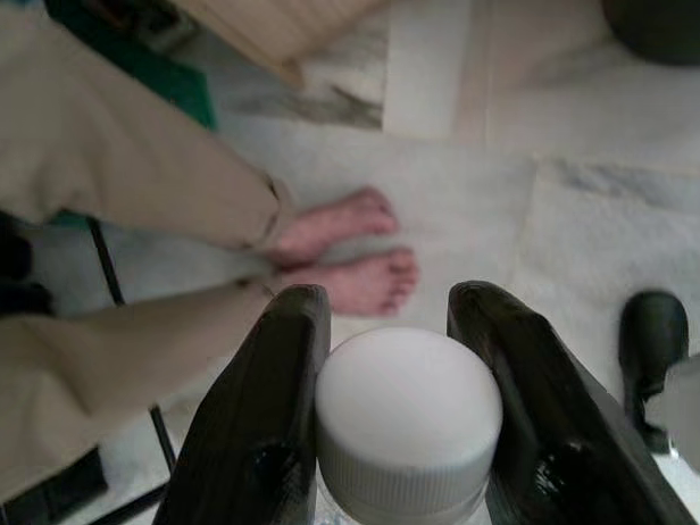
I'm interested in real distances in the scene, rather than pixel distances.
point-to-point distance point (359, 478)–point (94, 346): 15 inches
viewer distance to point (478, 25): 25 inches
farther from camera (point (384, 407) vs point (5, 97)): point (5, 97)
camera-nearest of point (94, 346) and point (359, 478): point (359, 478)
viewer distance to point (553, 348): 3 inches
